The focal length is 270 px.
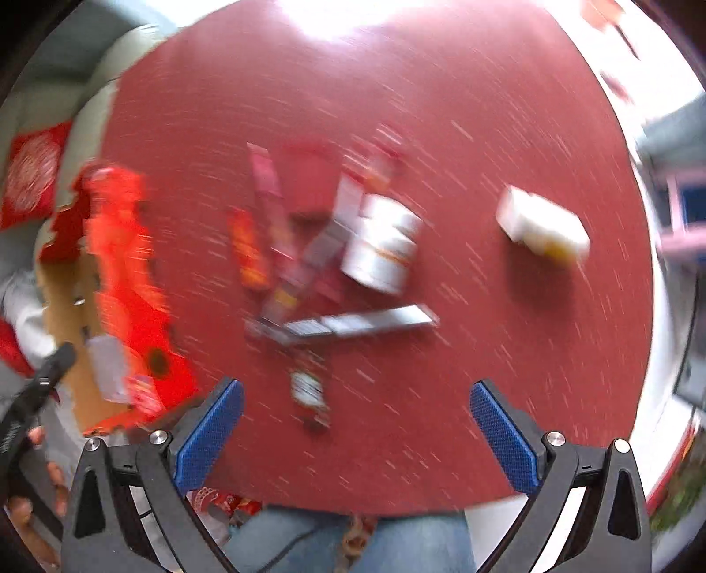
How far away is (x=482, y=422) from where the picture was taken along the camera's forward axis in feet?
0.319

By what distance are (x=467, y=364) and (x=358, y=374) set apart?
8.7 cm

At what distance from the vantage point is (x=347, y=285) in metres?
0.217

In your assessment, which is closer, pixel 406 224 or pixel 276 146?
pixel 406 224

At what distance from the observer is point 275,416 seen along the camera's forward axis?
0.750 feet

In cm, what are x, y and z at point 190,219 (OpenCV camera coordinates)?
(-17.5, -8.7, 24.1)

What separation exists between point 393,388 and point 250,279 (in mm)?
153

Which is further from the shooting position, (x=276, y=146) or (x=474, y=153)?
(x=276, y=146)

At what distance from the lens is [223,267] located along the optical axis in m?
0.238

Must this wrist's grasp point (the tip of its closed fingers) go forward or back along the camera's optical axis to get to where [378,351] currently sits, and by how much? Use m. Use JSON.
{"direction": "forward", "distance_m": 0.082}

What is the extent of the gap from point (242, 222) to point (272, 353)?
0.121 m

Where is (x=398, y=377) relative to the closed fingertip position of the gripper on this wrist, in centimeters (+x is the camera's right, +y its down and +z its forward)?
(3.2, 2.3, 7.9)

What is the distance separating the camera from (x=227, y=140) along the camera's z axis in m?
0.227

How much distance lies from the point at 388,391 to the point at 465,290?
0.100 meters

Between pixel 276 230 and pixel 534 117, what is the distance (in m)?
0.260

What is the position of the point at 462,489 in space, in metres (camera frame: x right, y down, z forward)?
(0.102, 0.182, 0.204)

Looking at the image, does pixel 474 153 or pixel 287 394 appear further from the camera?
pixel 287 394

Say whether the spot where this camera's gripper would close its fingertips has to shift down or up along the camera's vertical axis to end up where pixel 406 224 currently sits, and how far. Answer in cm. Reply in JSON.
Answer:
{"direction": "up", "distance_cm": 8.9}

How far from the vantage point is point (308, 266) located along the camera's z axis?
0.222m

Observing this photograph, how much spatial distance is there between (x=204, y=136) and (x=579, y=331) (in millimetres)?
423

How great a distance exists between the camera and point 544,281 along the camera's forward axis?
0.180 meters

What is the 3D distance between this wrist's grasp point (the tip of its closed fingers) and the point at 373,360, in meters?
0.085

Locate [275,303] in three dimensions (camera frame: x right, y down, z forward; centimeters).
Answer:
(-7.0, 0.1, 23.1)

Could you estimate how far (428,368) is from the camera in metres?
0.203

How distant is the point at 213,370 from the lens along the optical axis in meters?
0.244
